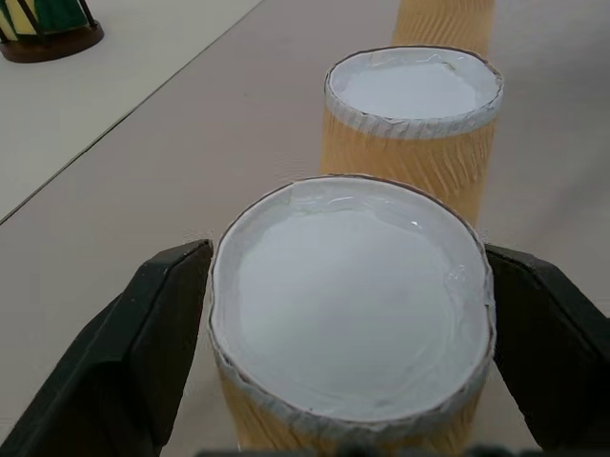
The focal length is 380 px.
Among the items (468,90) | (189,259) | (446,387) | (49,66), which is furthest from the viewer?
(49,66)

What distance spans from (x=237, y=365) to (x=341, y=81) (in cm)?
9.1

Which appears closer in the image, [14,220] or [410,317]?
[410,317]

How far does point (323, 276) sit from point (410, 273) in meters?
0.02

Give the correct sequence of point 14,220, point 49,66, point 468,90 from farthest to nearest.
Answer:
point 49,66 > point 14,220 > point 468,90

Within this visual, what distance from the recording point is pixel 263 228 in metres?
0.08

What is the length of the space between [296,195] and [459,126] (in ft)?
0.16

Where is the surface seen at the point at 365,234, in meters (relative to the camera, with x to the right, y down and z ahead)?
(0.013, 0.001, 0.082)

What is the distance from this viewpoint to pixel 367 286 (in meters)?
0.07

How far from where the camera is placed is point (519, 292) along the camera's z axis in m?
0.07

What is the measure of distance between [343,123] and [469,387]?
7.4 centimetres

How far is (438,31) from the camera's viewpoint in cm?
22.9

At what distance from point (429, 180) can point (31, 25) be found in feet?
1.42

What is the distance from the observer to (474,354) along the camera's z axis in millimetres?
61

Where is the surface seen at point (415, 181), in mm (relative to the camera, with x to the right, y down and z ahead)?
(31, -14, 108)

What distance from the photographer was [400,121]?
3.84 inches

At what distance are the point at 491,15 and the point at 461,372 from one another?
0.25m

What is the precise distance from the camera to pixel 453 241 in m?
0.07

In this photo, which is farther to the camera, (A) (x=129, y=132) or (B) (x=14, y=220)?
(A) (x=129, y=132)

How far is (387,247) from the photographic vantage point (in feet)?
0.26

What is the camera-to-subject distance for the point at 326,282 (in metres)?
0.07

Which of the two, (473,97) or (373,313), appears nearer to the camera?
(373,313)

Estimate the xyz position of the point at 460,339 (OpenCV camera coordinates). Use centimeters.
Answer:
(2.6, 1.8, 6.3)
